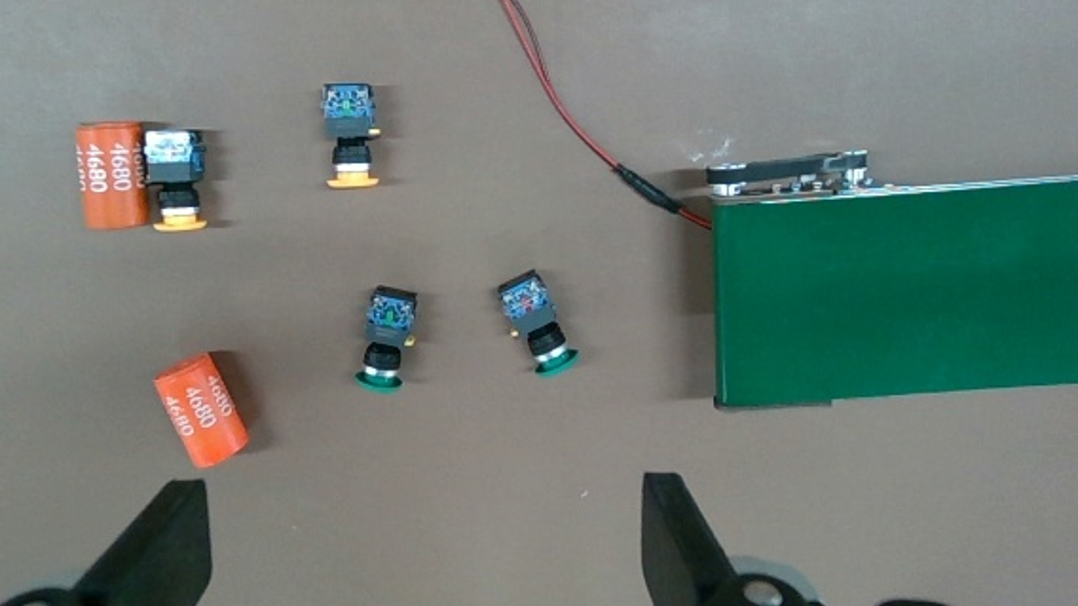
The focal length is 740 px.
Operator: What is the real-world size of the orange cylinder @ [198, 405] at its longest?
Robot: 8 cm
